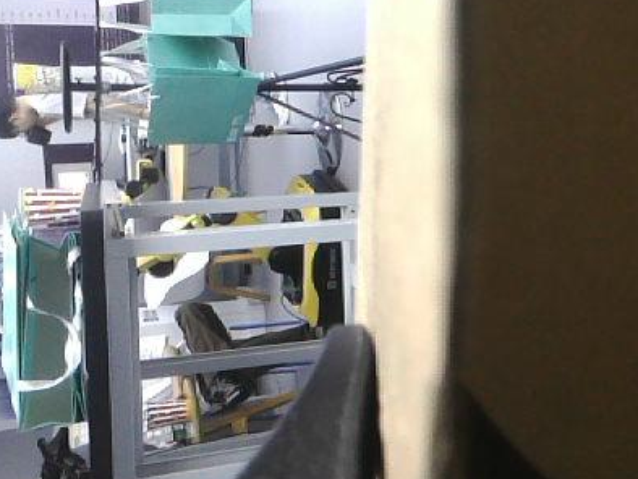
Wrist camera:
depth to the surface at (x=209, y=55) = 2.98 metres
est. distance the surface at (x=319, y=447) to the surface at (x=148, y=114) = 3.03 metres
the surface at (x=185, y=60) z distance from camera = 2.94 metres
viewer distance to the surface at (x=42, y=410) = 2.02 metres
dist the surface at (x=161, y=97) to the surface at (x=42, y=410) = 1.31 metres
